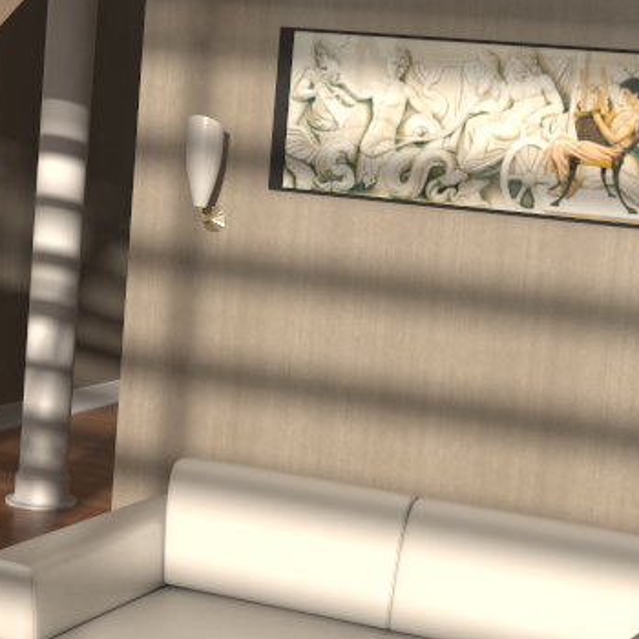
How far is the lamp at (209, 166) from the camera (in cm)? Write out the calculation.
Endpoints: (207, 116), (203, 226)
True span ≈ 33.5 cm
Apparent span = sqrt((207 - 203)^2 + (226 - 116)^2) = 110 px
Focal length ≈ 1620 px
Depth = focal length * true span / apparent span = 1620 * 33.5 / 110 = 493.4 cm
